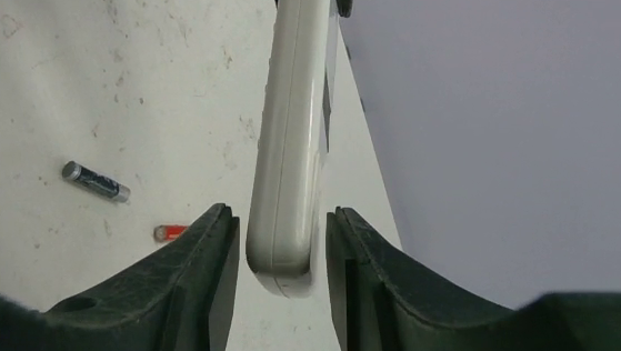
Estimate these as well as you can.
What's the camera depth reading for the point at (467, 143)?
Options: 76.7 centimetres | 46.6 centimetres
Answer: 76.7 centimetres
What's the camera depth reading for the point at (91, 61)?
Options: 43.0 centimetres | 64.0 centimetres | 28.8 centimetres
Answer: 28.8 centimetres
What's the camera depth reading for the point at (569, 188)?
Options: 335.8 centimetres | 72.8 centimetres | 156.3 centimetres
Answer: 72.8 centimetres
What's the camera depth reading for the point at (502, 14)?
Options: 112.6 centimetres | 42.1 centimetres | 68.8 centimetres | 184.2 centimetres
Answer: 68.8 centimetres
What's the camera depth reading for the point at (113, 197)?
Options: 28.1 centimetres | 12.8 centimetres | 5.8 centimetres
Answer: 28.1 centimetres
What's the camera depth reading for the point at (24, 19)?
Options: 25.1 centimetres | 54.3 centimetres | 254.9 centimetres | 117.6 centimetres
Answer: 25.1 centimetres
